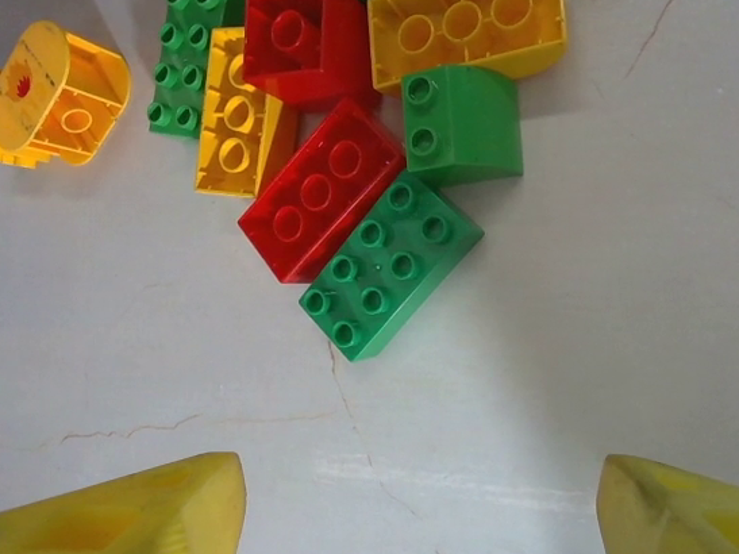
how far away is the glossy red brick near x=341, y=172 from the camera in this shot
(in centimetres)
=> 18.5 cm, roughly.
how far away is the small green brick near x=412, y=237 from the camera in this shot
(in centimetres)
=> 17.7 cm, roughly.
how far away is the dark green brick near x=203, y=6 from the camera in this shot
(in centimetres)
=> 20.8 cm, roughly.
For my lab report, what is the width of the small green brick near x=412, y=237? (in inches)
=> Approximately 1.3 in.
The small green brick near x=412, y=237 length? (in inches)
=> About 2.5 in, I think.
